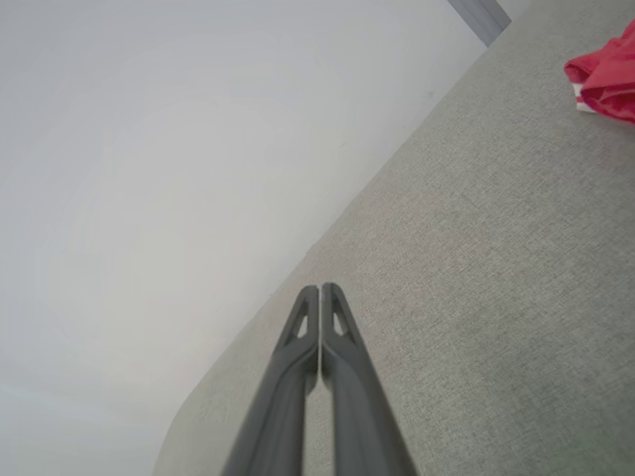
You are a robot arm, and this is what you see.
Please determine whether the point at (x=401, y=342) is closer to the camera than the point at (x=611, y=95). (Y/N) N
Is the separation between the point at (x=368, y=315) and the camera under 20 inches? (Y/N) Y
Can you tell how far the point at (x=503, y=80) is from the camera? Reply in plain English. Its depth is about 12 inches.
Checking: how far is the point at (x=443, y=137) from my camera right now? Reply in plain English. About 13 inches.
